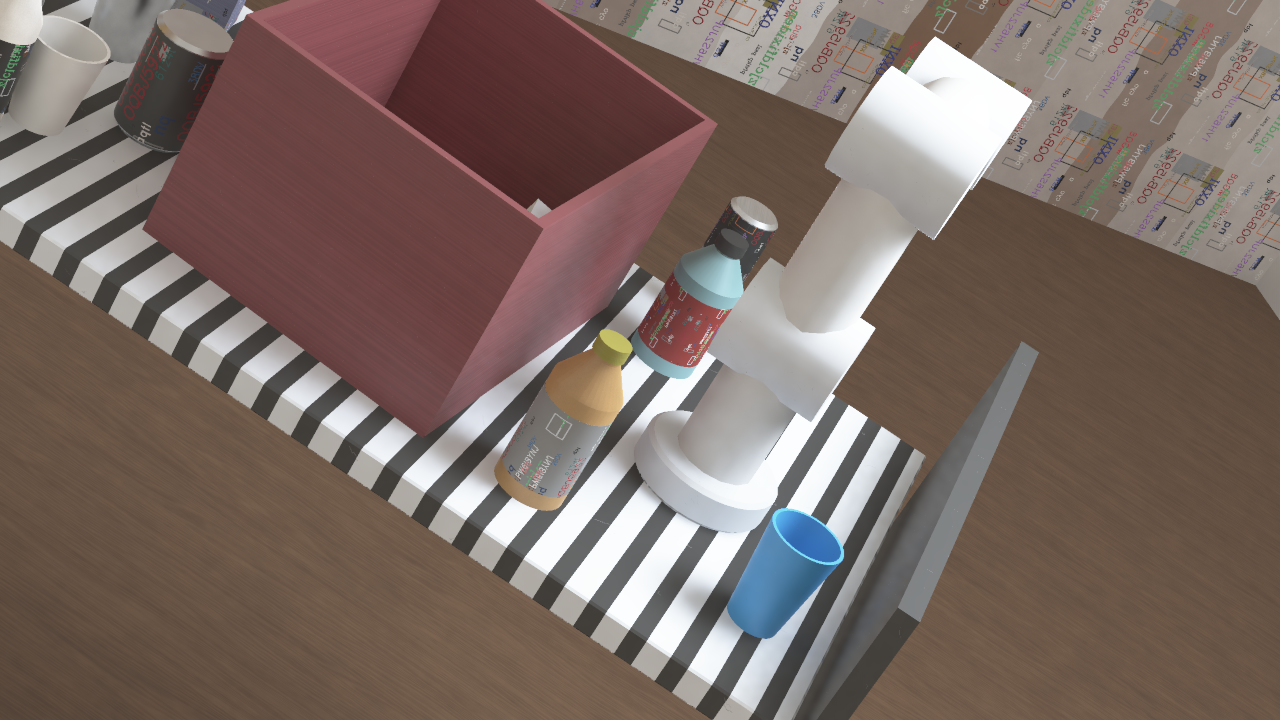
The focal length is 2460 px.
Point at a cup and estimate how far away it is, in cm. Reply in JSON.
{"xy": [783, 572], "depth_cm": 200.0}
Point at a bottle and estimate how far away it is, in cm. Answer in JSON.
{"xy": [565, 424], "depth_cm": 198.8}
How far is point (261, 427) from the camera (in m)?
3.43
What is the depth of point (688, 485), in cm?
212.1
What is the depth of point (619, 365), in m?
1.98
